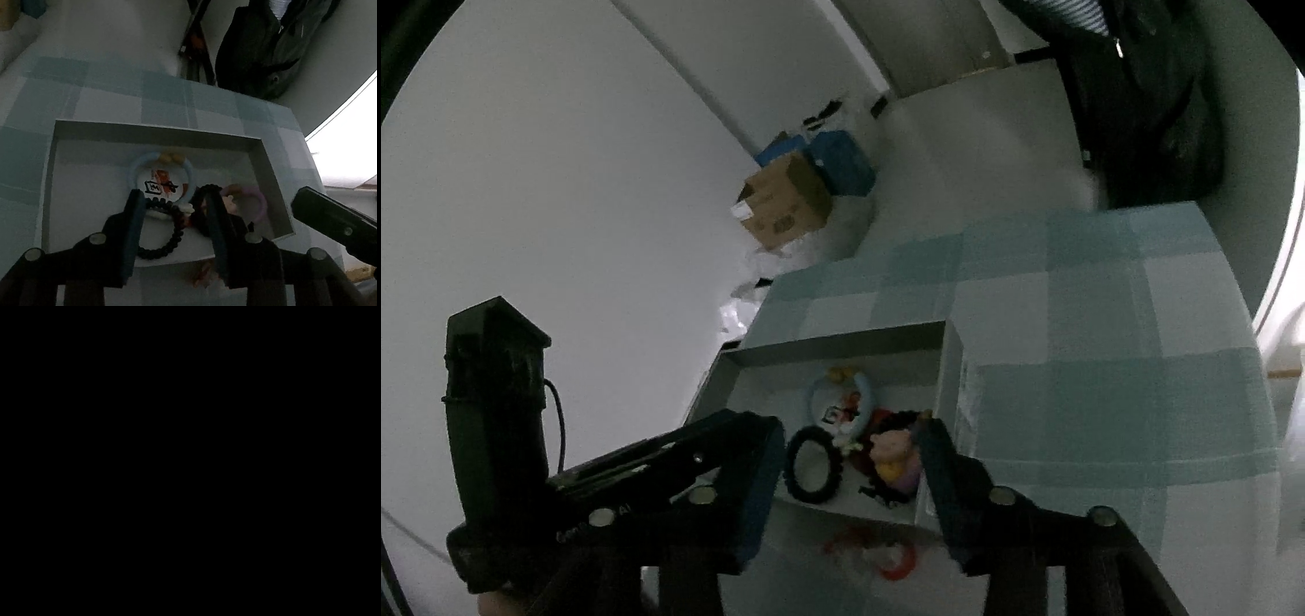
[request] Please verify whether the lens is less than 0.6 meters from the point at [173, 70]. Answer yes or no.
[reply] No
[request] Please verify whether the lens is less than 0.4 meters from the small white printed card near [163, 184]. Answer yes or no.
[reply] Yes
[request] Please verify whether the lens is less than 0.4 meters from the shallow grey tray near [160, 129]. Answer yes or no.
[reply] Yes
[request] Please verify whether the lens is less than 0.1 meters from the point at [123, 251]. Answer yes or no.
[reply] Yes
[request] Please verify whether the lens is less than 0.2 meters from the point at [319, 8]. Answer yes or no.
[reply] No
